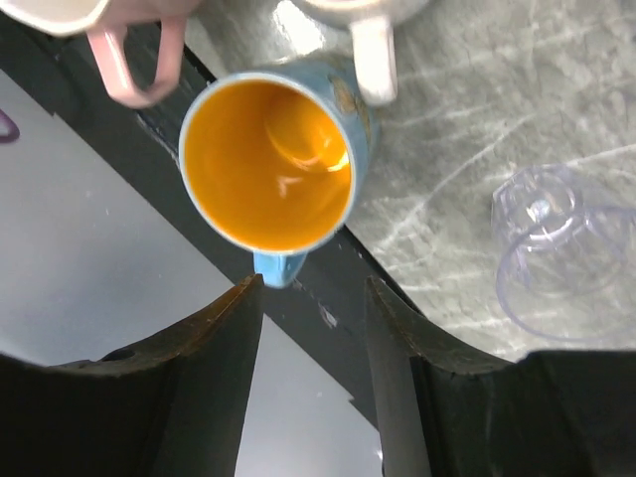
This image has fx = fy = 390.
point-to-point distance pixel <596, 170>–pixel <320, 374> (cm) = 29.7
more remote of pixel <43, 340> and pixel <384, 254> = pixel <43, 340>
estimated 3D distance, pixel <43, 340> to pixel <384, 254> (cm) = 43.6
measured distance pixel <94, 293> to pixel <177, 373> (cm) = 40.7
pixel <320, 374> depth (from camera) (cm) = 39.8
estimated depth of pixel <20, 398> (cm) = 3.8
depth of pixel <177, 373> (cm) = 6.8
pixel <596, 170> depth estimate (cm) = 25.3
